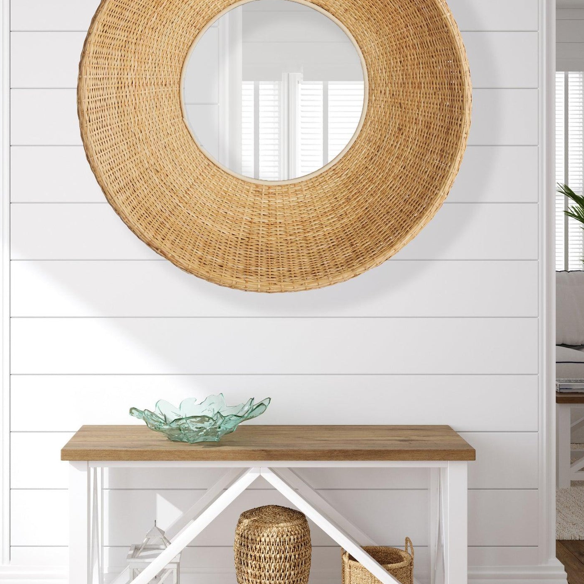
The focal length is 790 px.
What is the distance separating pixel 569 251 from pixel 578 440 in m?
2.44

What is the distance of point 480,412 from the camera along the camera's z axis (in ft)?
7.78

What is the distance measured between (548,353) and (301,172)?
895 mm

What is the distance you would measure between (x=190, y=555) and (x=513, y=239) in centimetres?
133

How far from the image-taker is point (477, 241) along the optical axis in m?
2.35

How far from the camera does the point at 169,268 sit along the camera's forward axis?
7.53 feet

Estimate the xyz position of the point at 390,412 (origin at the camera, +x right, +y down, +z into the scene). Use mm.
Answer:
(287, 353, 2358)

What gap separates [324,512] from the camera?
2.28 m

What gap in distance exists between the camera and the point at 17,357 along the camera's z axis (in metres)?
2.28

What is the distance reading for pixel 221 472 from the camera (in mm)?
2339

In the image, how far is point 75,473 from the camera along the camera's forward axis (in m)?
2.03

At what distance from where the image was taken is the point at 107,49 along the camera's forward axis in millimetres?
2200

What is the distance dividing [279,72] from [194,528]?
1.27 meters

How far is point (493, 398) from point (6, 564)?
1.51m

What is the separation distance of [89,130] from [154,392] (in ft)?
2.56

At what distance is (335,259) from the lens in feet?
7.50

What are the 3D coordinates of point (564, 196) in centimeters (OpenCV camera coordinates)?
(214, -76, 637)

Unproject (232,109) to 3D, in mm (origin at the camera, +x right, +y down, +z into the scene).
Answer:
(-170, -522, 2242)
